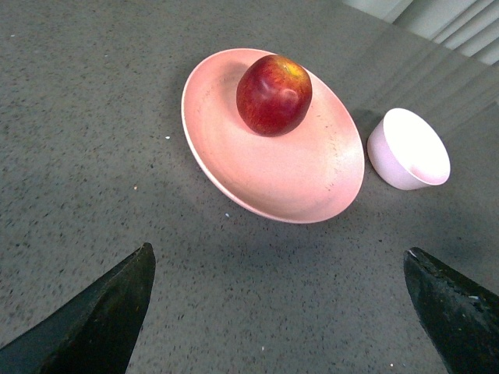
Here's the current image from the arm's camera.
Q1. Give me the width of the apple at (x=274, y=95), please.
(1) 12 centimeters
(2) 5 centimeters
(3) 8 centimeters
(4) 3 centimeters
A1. 3

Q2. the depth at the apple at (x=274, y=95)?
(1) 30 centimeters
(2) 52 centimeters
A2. 1

